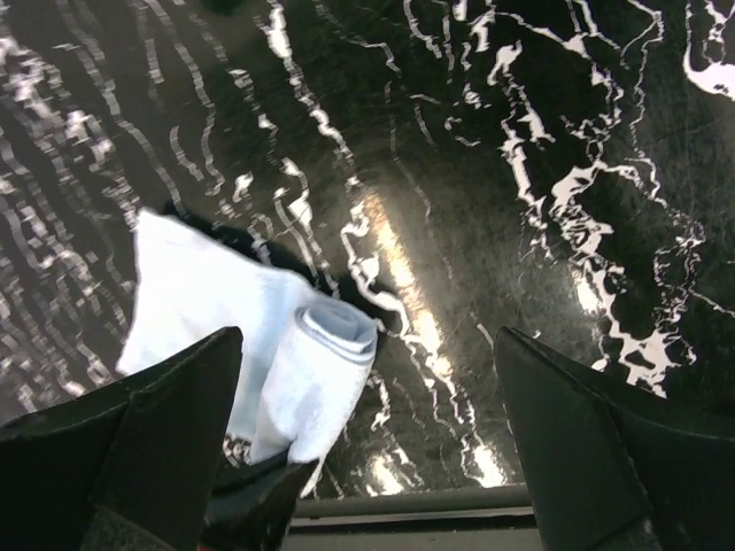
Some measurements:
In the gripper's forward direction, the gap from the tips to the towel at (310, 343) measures 8.5 cm.
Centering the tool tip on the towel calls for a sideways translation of 4.0 cm left.
